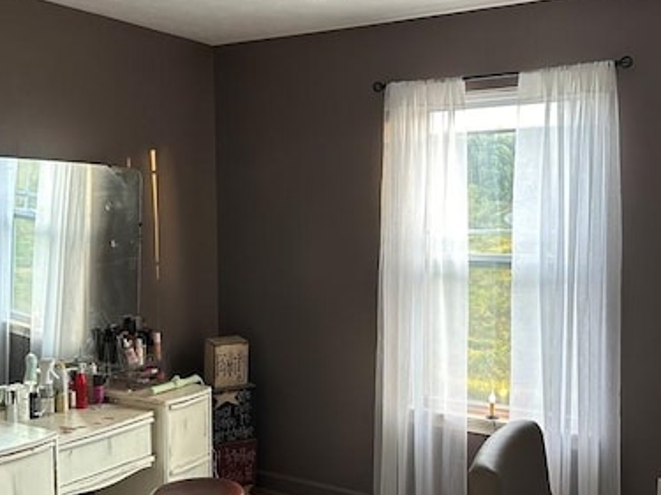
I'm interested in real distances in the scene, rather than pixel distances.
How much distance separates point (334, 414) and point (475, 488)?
7.70 feet

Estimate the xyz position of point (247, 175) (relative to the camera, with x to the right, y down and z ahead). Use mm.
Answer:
(-450, -391, 4450)

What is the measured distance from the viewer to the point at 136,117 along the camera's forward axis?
4068 millimetres

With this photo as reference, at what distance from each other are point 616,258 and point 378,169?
48.5 inches

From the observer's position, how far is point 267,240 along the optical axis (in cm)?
439

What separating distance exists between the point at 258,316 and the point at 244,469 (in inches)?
32.3

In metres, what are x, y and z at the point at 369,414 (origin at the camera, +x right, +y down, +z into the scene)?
(0.20, 0.85, 4.09)

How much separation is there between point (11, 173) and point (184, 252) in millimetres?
1201

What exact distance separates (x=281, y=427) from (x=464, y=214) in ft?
5.17

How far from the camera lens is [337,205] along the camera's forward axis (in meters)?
4.15

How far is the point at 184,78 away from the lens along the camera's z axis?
4363 mm

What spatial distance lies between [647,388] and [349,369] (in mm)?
1461

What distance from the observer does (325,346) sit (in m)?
4.22

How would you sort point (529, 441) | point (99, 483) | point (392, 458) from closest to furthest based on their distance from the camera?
point (529, 441) < point (99, 483) < point (392, 458)

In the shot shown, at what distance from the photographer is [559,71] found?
3471mm

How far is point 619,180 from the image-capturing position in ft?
11.0

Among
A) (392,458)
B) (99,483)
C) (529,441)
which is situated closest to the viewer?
(529,441)

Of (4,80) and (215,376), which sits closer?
(4,80)

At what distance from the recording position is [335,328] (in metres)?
4.18

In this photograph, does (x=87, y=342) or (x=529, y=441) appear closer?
(x=529, y=441)

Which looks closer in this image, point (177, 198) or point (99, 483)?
point (99, 483)

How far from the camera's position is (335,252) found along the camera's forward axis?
13.7ft

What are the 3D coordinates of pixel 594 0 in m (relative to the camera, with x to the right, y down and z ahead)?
(1.11, -1.03, 3.43)
